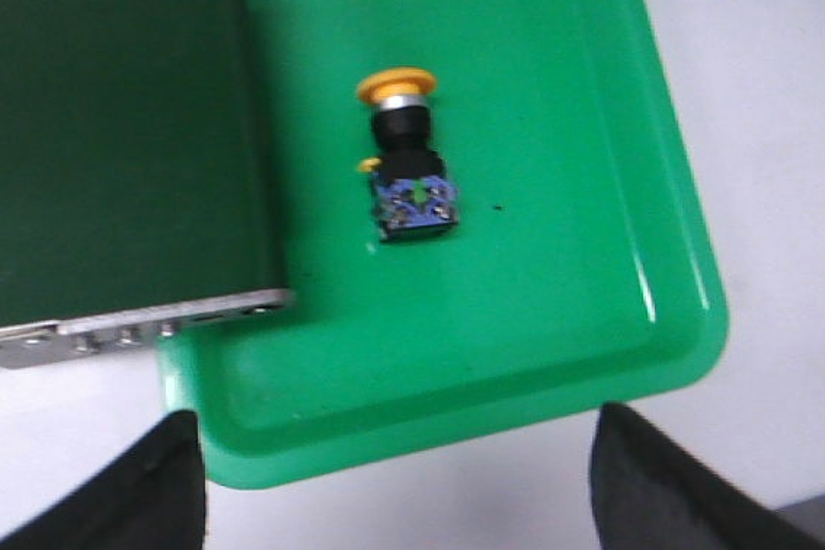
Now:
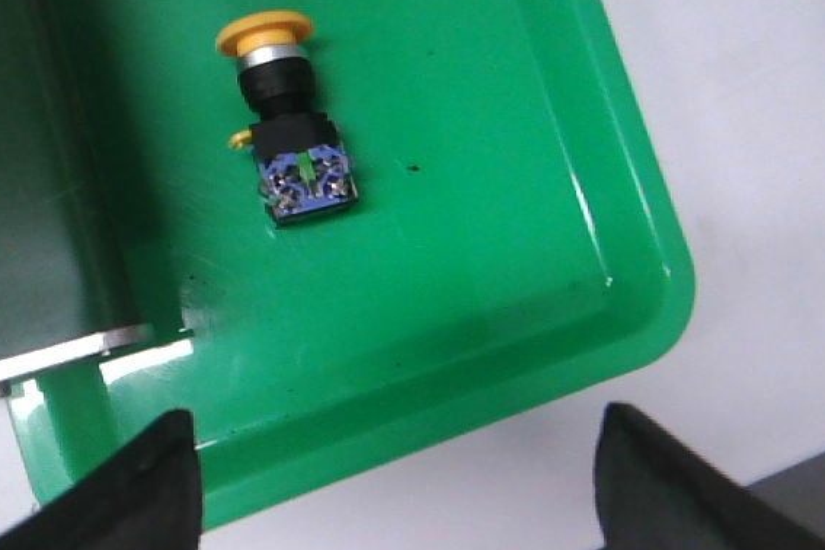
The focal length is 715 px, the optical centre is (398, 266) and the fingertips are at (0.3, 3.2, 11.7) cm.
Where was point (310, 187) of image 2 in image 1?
[420, 208]
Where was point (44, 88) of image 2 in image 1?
[245, 100]
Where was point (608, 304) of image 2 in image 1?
[651, 337]
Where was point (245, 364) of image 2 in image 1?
[341, 350]
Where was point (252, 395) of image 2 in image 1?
[344, 376]
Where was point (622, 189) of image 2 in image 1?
[671, 243]
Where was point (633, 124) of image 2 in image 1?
[686, 187]
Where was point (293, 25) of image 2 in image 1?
[420, 80]
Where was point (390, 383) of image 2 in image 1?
[459, 382]
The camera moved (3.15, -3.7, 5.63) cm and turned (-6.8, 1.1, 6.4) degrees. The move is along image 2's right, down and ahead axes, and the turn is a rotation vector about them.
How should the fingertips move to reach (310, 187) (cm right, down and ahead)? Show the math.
Same point in image 1: (420, 208)
Lens distortion: small
With the camera's turn undone = (420, 208) rotated by (6.8, -1.1, -6.4) degrees = (395, 120)
Disparity in x = 395 - 310 = 85 px
Pixels from centre = 395 - 398 = -3 px
Depth = (focal length * move right - pixels from centre * move ahead) / disparity = (715 * 3.15 - (-3) * 5.63) / 85 = (2252.25 - (-16.89)) / 85 = 2269.14 / 85 = 26.7 cm
Right of the camera = (x - centre x) * depth / focal length = (310 - 398) * 26.7 / 715 = -3.3 cm
Down from the camera = (y - centre y) * depth / focal length = (187 - 266) * 26.7 / 715 = -3.0 cm
From the fingertips = (right, down, depth) - fingertips = (-3.3, -3.0, 26.7) - (0.3, 3.2, 11.7) = (-3.6, -6.2, 15.0) cm
Between the fingers? no
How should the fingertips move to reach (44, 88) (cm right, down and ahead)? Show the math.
Same point in image 1: (245, 100)
Lens distortion: small
With the camera's turn undone = (245, 100) rotated by (6.8, -1.1, -6.4) degrees = (202, 27)
Disparity in x = 202 - 44 = 158 px
Pixels from centre = 202 - 398 = -196 px
Depth = (focal length * move right - pixels from centre * move ahead) / disparity = (715 * 3.15 - (-196) * 5.63) / 158 = (2252.25 - (-1103.48)) / 158 = 3355.73 / 158 = 21.2 cm
Right of the camera = (x - centre x) * depth / focal length = (44 - 398) * 21.2 / 715 = -10.5 cm
Down from the camera = (y - centre y) * depth / focal length = (88 - 266) * 21.2 / 715 = -5.3 cm
From the fingertips = (right, down, depth) - fingertips = (-10.5, -5.3, 21.2) - (0.3, 3.2, 11.7) = (-10.8, -8.5, 9.5) cm
Between the fingers? no
